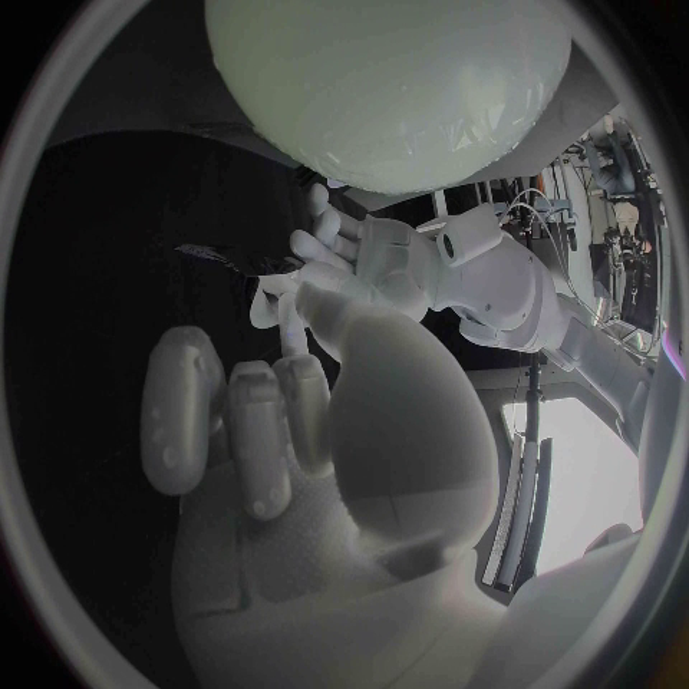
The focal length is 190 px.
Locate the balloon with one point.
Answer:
(381, 79)

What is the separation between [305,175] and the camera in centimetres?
30.6
